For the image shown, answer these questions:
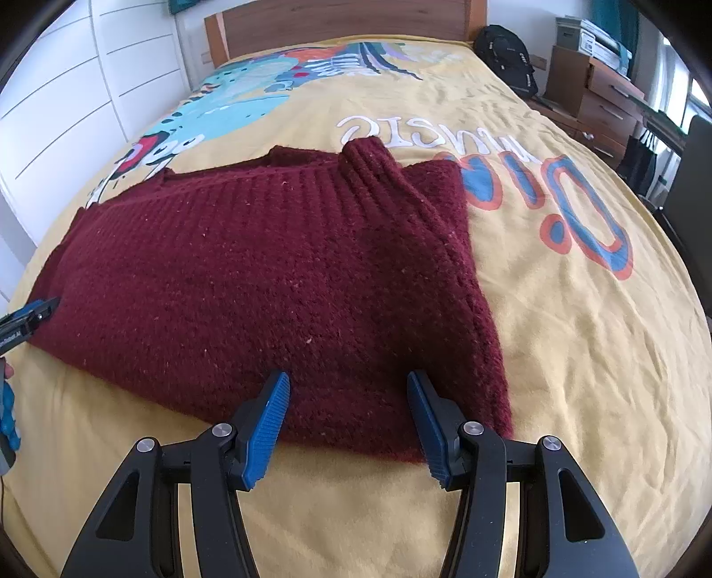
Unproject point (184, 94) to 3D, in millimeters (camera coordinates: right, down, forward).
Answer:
(-1115, -1401, 1179)

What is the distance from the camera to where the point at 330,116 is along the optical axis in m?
0.340

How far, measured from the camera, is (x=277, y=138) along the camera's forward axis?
0.994 feet

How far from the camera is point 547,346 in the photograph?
5.10 inches

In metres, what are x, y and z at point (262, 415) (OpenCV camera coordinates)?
(-0.029, 0.037, 0.081)

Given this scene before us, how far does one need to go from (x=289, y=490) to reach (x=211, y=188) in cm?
21.8

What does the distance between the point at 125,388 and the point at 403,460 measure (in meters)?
0.160

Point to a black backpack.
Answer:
[507,49]

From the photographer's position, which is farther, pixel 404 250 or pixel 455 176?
pixel 455 176

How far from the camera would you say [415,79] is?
1.795ft

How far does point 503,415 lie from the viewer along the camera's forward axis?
0.093m

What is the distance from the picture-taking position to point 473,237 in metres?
0.180

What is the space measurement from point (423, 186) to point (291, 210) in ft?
0.309

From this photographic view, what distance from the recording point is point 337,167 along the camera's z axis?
0.628 ft

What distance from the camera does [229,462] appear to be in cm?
6.4

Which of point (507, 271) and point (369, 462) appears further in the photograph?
point (507, 271)

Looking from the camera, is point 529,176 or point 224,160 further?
point 224,160

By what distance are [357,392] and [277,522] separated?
0.249 feet
